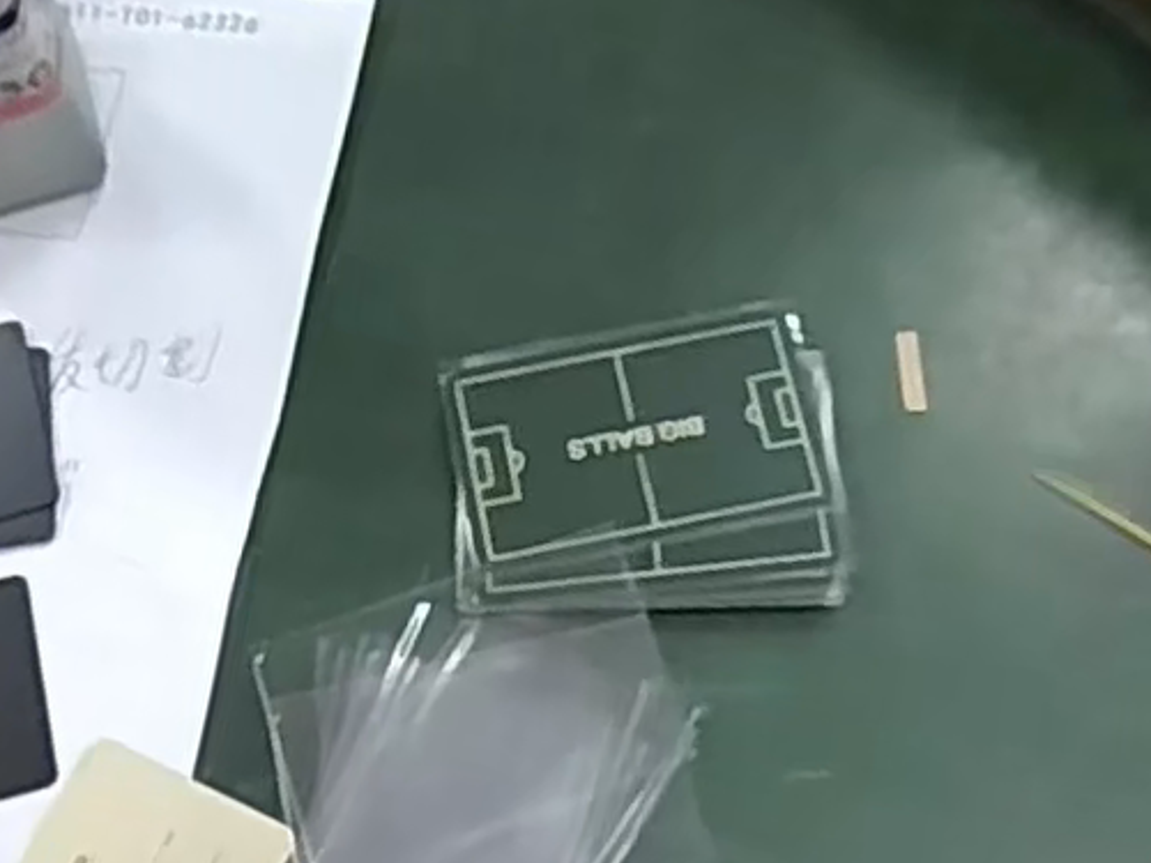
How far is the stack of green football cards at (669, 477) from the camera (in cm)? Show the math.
Opposite edges: (447, 451), (839, 451)
Real span ≈ 9.3 cm
Apparent span = 839 - 447 = 392 px
Focal length ≈ 1440 px
Depth = focal length · real span / apparent span = 1440 · 9.3 / 392 = 34.2 cm
